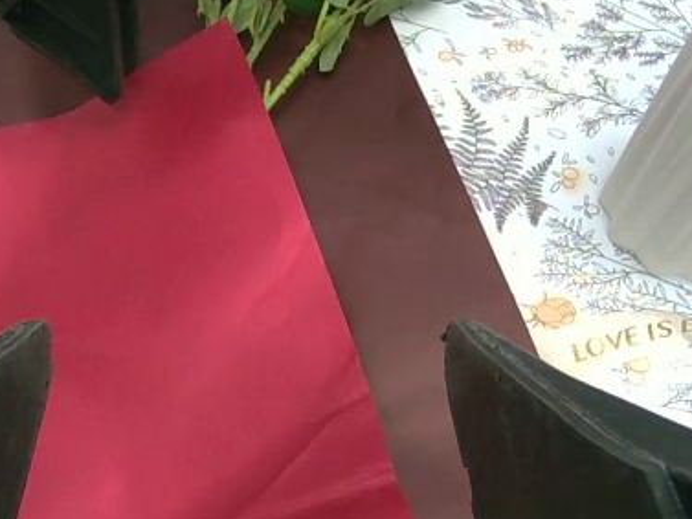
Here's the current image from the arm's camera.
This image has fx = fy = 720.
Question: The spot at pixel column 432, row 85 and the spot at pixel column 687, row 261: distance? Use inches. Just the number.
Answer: 6.7

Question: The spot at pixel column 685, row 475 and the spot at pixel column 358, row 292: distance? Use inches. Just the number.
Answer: 12.3

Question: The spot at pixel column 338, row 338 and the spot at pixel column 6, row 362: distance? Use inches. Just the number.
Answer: 10.5

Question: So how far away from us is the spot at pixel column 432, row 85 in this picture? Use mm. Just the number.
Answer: 443

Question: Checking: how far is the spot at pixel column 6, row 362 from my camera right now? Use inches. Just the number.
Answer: 4.6

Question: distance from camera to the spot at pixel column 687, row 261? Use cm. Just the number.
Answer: 36.9

